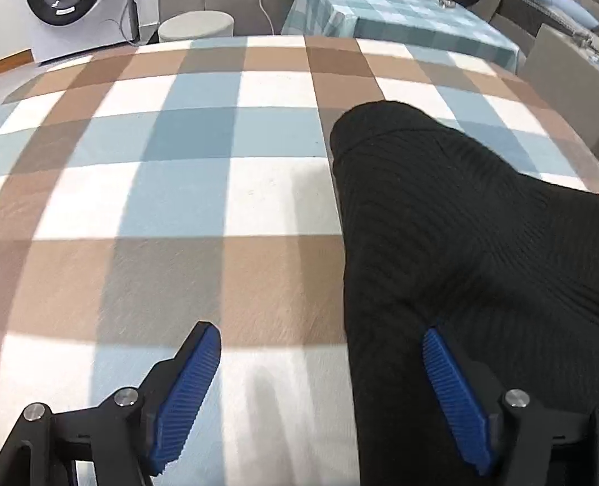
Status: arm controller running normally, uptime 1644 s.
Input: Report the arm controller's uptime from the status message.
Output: The arm controller's uptime is 1644 s.
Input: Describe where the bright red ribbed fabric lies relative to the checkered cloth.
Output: The ribbed fabric is black, not red, and it lies on top of the checkered cloth on the right side.
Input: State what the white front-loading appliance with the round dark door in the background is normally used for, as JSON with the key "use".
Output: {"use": "washing clothes"}
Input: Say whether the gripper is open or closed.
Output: It is open.
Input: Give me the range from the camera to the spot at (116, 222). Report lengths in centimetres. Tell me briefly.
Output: 20.1 centimetres or so.
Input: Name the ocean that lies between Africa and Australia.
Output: The Indian Ocean
